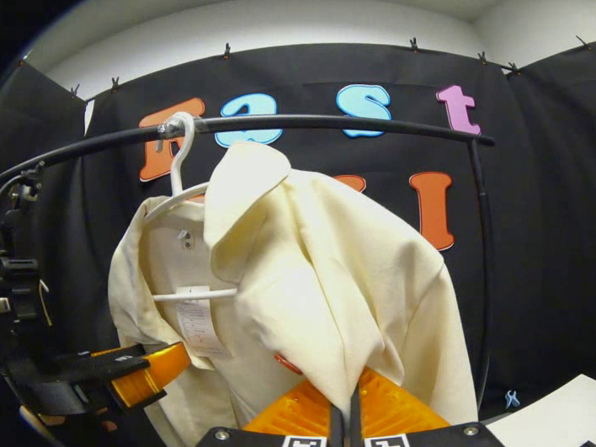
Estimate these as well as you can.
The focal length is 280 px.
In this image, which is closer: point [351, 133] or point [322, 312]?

point [322, 312]

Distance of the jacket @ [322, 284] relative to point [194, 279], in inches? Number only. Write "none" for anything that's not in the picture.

5.8

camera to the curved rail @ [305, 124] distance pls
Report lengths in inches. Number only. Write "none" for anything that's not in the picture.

11.0

